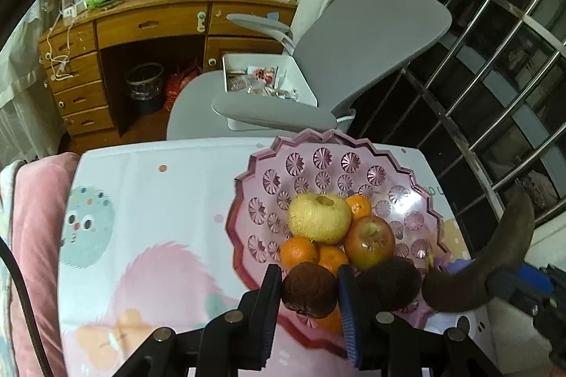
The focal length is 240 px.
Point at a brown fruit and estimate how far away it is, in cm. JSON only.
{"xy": [309, 289], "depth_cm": 11.1}
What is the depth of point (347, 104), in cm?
50.7
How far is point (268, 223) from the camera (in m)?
0.26
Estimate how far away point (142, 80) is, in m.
0.93
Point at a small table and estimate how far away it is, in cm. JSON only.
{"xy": [159, 197], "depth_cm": 26.7}
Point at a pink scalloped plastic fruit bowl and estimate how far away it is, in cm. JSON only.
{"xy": [268, 185], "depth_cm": 27.1}
